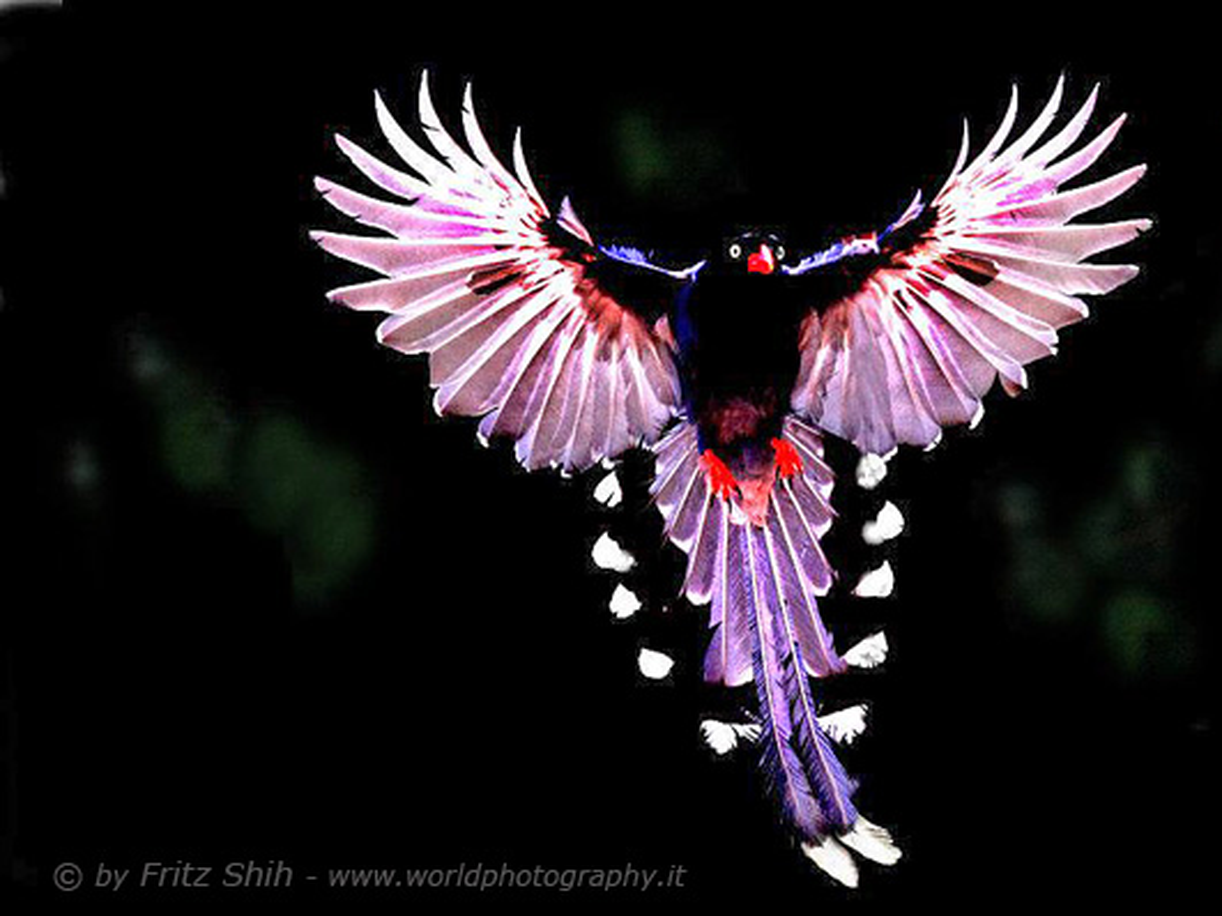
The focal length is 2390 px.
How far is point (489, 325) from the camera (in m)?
1.706
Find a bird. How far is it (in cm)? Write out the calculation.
Position in the image: (739, 371)
Opposite edges: (332, 295), (1016, 392)
Apparent size = √((1016 - 332)² + (392 - 295)²) = 691 px
Physical size ≈ 50.0 cm
Depth = focal length × physical size / apparent size = 2390 × 50.0 / 691 = 172.9 cm
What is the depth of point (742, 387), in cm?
172.9
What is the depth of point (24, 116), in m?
2.003
